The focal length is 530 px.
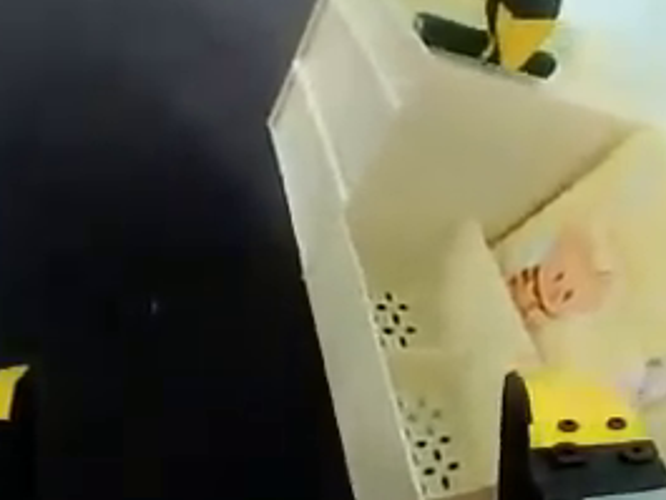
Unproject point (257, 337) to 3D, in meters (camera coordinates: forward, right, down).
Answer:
(0.263, -0.037, 0.045)

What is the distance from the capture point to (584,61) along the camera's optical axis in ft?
1.169

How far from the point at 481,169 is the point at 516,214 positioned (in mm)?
56

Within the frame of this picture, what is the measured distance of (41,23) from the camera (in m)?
0.332

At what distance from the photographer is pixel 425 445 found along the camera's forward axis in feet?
0.852

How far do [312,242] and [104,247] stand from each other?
0.111 metres

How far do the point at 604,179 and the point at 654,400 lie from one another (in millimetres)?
121

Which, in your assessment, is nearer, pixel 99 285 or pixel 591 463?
pixel 591 463

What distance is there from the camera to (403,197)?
25.9 centimetres

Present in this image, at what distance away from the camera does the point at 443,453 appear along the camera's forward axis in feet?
0.854

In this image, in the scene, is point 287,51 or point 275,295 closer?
point 275,295

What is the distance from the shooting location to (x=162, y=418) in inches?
8.48

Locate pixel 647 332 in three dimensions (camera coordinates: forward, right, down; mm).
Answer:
(220, 148, 46)

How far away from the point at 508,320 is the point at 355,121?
0.124 meters

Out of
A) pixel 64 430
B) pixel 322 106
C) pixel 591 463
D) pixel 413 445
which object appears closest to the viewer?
pixel 591 463

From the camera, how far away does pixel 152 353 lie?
0.232m

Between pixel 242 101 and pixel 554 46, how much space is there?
9.30 inches

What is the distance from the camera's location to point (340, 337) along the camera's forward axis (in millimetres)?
255

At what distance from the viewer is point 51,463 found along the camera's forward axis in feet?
0.593

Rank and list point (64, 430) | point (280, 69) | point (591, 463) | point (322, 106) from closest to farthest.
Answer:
point (591, 463) → point (64, 430) → point (322, 106) → point (280, 69)

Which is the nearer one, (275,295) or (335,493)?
(335,493)

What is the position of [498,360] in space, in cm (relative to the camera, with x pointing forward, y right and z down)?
(24.8, 8.0, 5.6)
